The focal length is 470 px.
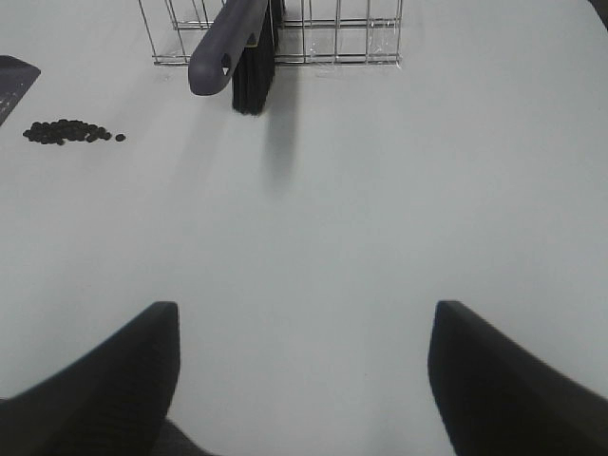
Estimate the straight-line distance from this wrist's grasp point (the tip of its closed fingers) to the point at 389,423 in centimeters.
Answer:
23.4

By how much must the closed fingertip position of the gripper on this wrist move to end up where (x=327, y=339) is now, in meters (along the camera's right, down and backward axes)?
(0.017, 0.064, -0.236)

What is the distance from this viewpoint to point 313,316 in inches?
14.47

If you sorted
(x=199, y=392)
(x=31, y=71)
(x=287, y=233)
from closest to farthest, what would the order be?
(x=199, y=392) < (x=287, y=233) < (x=31, y=71)

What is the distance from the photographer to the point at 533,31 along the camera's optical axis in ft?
1.918

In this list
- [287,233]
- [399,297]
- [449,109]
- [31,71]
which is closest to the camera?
[399,297]

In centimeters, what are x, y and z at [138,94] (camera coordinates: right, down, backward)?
(-19.1, -13.5, -55.1)

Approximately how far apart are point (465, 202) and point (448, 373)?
0.342 m

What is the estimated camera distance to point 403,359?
34.4cm

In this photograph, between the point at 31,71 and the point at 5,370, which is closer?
the point at 5,370

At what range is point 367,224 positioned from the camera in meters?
0.419

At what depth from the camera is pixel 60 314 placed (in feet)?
1.249

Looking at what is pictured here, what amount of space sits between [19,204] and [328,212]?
0.960 ft

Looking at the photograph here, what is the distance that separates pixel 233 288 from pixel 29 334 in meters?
0.159

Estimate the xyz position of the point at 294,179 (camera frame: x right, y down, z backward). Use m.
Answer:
(-0.010, -0.031, -0.457)

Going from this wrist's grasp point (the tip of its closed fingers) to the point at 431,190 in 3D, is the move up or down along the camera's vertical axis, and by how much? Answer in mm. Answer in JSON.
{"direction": "up", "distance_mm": 51}

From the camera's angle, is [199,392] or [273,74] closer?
[199,392]

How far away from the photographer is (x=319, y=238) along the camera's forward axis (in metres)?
0.413

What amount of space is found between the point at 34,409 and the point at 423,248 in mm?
359

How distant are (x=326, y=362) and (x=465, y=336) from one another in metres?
0.260

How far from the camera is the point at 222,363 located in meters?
0.350

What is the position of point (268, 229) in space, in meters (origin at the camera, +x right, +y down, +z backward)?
(-0.032, 0.016, -0.422)

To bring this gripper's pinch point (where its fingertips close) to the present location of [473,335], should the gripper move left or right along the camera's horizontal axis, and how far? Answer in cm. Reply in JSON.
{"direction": "right", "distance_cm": 3.5}

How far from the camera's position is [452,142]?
0.477 meters

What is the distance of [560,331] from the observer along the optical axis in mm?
351

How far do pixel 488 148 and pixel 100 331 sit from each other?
38.5 centimetres

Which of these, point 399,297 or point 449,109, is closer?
point 399,297
